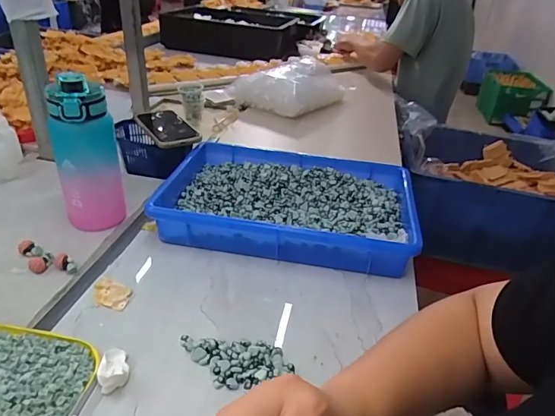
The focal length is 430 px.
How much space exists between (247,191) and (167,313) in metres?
0.260

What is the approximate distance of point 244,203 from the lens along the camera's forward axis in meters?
0.689

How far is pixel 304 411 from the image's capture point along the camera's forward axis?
241mm

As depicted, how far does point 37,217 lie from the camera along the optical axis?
25.32 inches

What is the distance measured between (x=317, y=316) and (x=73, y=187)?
0.371 metres

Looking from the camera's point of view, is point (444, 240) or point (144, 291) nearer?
point (144, 291)

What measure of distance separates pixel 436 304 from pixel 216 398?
0.753 feet

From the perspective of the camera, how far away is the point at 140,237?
0.619 m

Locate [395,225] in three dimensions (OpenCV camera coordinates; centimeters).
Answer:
(17.4, 2.6, 62.5)

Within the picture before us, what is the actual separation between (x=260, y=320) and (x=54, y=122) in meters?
0.362

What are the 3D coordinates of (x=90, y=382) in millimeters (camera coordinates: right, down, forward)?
(-174, 162, 405)

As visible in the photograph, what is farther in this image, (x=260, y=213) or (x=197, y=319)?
(x=260, y=213)

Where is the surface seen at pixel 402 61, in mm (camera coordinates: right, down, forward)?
(410, -480, 1392)

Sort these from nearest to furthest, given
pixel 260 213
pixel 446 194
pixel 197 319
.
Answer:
pixel 197 319
pixel 260 213
pixel 446 194

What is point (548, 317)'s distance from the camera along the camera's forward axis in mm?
299

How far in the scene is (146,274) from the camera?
0.552 meters

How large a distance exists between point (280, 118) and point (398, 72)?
588mm

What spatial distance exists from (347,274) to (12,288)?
0.414 metres

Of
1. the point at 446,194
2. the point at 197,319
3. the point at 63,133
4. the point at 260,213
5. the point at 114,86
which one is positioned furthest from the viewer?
the point at 114,86

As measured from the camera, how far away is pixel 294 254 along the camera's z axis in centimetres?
58.5

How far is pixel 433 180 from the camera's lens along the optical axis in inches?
39.29

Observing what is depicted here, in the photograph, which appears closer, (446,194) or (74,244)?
(74,244)

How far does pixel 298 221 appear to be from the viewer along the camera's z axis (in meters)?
0.629
